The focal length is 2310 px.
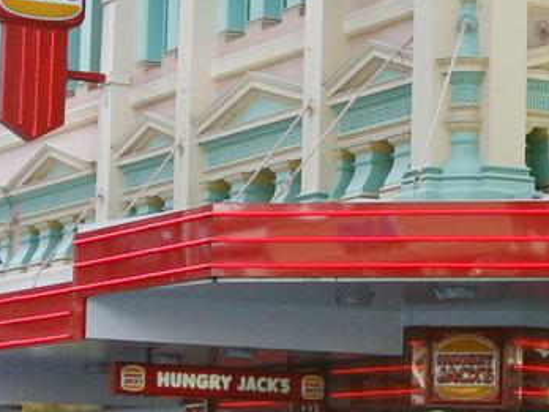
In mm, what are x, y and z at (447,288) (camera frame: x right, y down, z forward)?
(1805, 857, 24130)

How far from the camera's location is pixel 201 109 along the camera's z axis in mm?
32577

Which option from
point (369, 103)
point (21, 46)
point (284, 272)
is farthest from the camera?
point (21, 46)

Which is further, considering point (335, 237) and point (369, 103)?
point (369, 103)

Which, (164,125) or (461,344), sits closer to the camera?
(461,344)

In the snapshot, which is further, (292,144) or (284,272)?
(292,144)

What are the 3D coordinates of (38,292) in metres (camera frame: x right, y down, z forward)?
(-2.81, 1.03, 27.64)

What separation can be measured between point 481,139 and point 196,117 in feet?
24.3

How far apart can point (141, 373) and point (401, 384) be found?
10.2ft

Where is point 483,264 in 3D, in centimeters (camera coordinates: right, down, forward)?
(203, 57, 2240)

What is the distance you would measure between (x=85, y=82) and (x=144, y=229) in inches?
493

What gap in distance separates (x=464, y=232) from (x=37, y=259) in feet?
55.2

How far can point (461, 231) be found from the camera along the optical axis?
2253 centimetres

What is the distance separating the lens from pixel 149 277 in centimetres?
2410

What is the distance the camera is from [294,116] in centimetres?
2990

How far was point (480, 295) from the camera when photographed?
989 inches

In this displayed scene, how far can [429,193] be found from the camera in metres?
25.8

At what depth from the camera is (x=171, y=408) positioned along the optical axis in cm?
3598

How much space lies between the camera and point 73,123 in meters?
37.3

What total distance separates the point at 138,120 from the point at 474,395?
9897 millimetres

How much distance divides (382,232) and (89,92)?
48.9 ft

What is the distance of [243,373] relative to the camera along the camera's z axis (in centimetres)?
2853

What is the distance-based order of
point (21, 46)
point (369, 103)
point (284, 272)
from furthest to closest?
point (21, 46) → point (369, 103) → point (284, 272)
